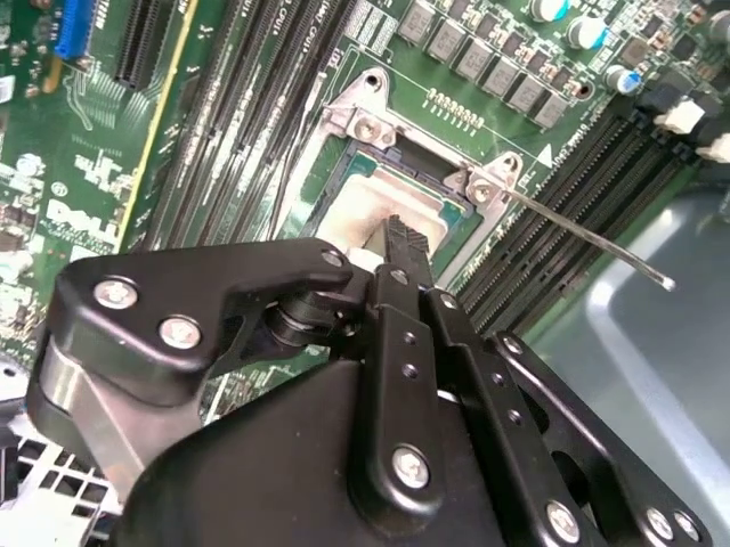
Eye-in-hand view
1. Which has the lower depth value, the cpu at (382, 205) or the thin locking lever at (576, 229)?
The thin locking lever.
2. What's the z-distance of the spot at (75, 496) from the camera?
24 centimetres.
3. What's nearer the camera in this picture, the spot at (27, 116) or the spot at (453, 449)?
The spot at (453, 449).
